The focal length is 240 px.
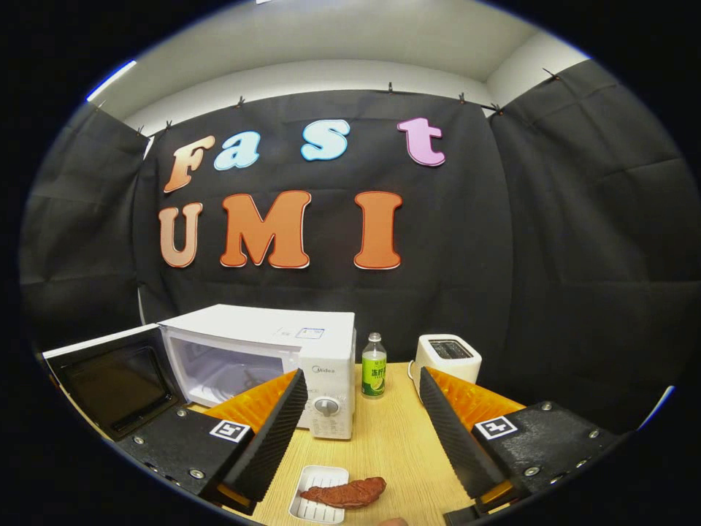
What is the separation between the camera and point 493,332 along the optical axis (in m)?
0.76

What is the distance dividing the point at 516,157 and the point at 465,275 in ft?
2.18

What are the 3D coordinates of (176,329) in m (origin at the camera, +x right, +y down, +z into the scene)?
(-0.361, 0.150, 0.362)

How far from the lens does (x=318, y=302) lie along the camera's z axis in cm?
78.7

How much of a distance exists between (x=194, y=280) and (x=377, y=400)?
84.0 centimetres

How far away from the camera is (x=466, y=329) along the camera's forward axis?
30.24 inches

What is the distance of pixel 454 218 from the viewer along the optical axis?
2.579 ft

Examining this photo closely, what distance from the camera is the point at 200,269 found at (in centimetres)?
80.6

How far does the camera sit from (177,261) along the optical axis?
791 mm

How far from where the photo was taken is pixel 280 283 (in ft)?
2.61

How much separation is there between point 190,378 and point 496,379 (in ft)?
3.61

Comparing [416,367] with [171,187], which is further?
[171,187]

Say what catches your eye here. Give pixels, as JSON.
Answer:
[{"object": "microwave", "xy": [271, 358]}, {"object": "table", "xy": [396, 446]}, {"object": "small white tray", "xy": [328, 478]}]

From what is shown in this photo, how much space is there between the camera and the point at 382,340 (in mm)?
774

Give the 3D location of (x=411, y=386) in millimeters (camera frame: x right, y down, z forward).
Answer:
(163, 380, 538)

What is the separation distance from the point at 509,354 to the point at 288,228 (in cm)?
102.7

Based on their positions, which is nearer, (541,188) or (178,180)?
(541,188)

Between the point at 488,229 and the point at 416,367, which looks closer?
the point at 416,367
